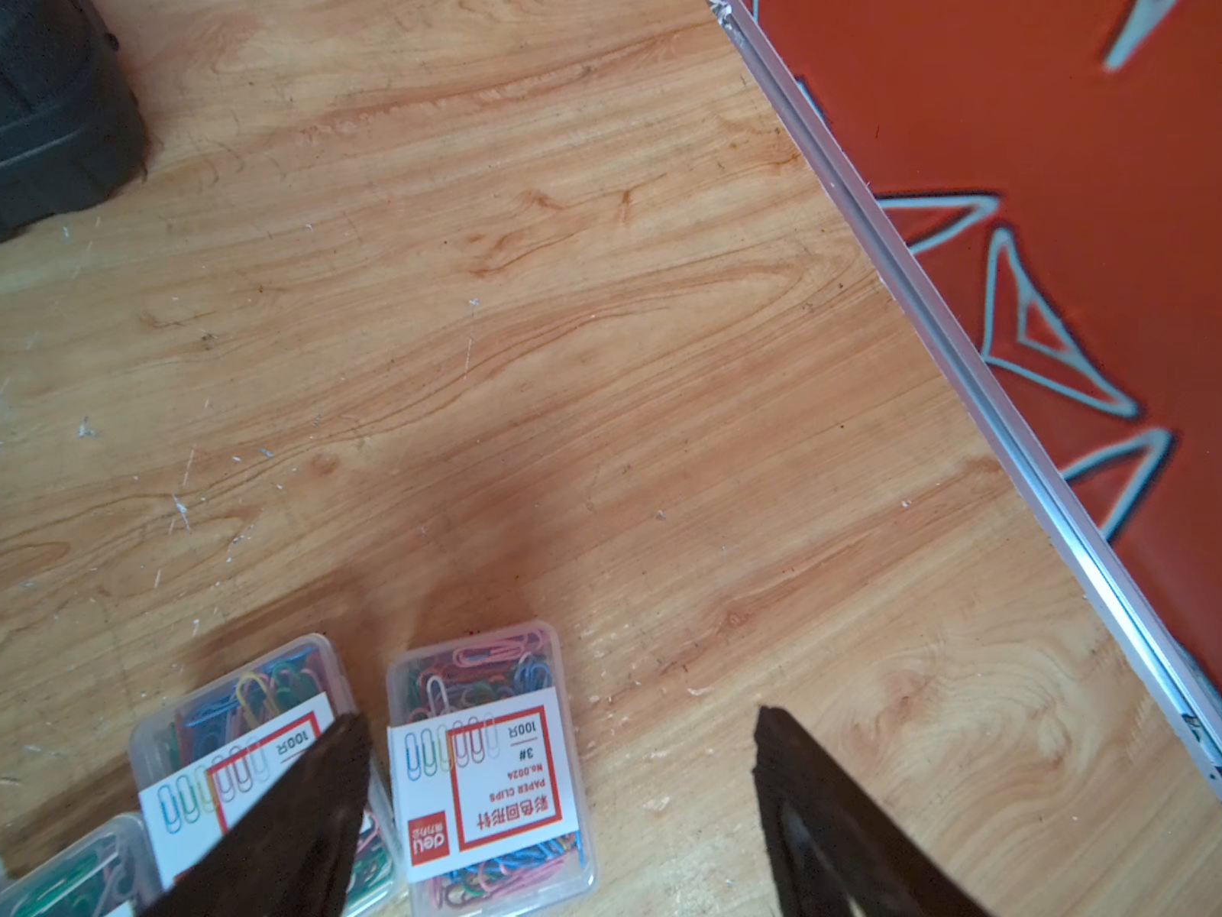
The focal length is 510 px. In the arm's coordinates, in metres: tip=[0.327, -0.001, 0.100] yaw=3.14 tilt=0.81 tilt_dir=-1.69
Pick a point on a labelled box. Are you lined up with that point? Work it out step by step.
Labelled box: at (489, 763)
Going straight down, the gripper lands at: (543, 704)
Error right in the picture ≈ -0.015 m
Error up in the picture ≈ -0.014 m
Picture right, in the arm's axes = (cos(yaw), sin(yaw)) = (cos(3.14), sin(3.14)) = (-1.000, 0.002)
Picture up, in the arm's axes = (-sin(yaw), cos(yaw)) = (-0.002, -1.000)
Move = error right · picture right + error up · picture up = -0.015 · (-1.000, 0.002) + (-0.014) · (-0.002, -1.000) = (0.015, 0.014) m
Target = tip + move = (0.327, -0.001) + (0.015, 0.014) = (0.342, 0.013) m
Distance to move = √(0.015² + 0.014²) = 0.021 m
Lined up (within 0.02 m)? 0.021 ≥ 0.02, so no
